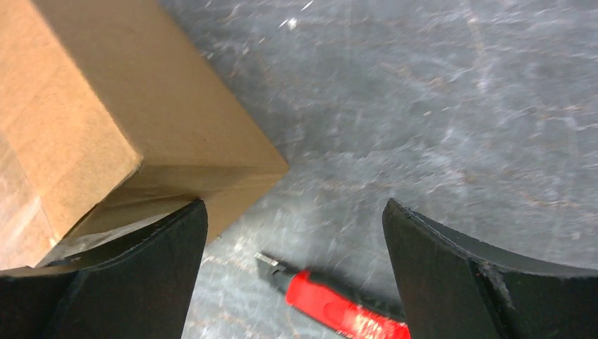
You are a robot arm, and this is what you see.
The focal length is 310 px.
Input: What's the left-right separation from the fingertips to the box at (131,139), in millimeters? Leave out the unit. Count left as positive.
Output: 52
